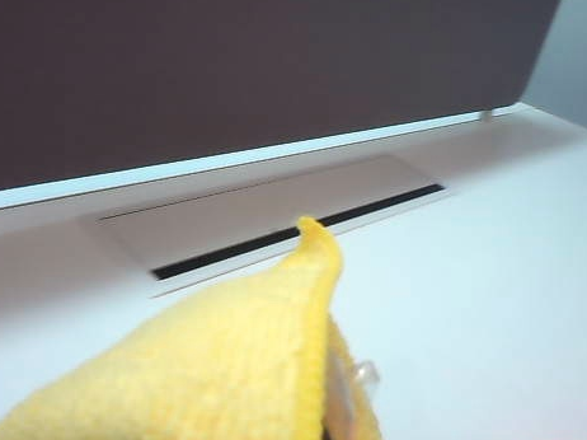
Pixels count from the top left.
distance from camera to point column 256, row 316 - 10.2 centimetres.
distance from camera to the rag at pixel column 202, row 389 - 8.1 centimetres.
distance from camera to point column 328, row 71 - 62.0 centimetres.
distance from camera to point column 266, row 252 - 47.9 centimetres.
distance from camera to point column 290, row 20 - 54.8 centimetres.
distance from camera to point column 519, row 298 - 48.7 centimetres.
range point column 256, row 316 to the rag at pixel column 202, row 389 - 2.3 centimetres.
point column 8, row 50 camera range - 40.1 centimetres.
